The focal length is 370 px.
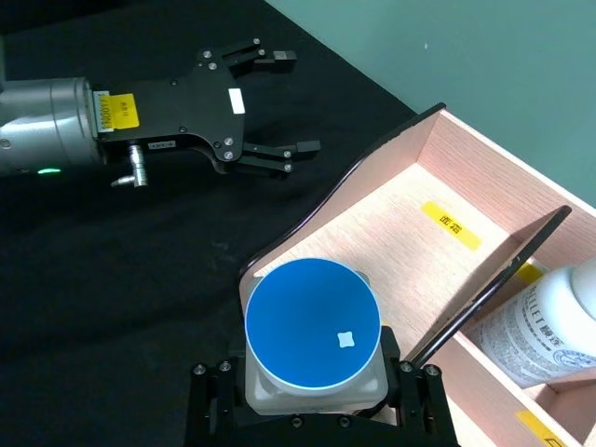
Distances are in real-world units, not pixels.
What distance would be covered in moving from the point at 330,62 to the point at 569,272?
463 millimetres

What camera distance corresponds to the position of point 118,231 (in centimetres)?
34.9

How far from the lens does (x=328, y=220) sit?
0.879 ft

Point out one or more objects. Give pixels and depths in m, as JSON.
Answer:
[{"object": "jar", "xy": [312, 321], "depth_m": 0.124}]

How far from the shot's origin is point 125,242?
1.126ft

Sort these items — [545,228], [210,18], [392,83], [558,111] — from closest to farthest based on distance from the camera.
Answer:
[545,228], [558,111], [392,83], [210,18]

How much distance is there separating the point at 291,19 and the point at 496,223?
497mm

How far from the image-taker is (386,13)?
458 millimetres

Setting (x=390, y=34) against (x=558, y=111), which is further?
(x=390, y=34)

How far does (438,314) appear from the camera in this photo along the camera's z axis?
236 millimetres

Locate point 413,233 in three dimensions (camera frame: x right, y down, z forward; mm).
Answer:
(87, 7, 272)

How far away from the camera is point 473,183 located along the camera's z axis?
0.914 ft

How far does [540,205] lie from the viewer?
0.245 m

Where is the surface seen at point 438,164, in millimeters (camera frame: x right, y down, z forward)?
(115, -48, 296)

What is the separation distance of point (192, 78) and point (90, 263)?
193 mm

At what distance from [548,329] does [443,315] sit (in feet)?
0.240

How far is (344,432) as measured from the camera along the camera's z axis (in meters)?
0.102

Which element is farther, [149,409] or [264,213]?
[264,213]
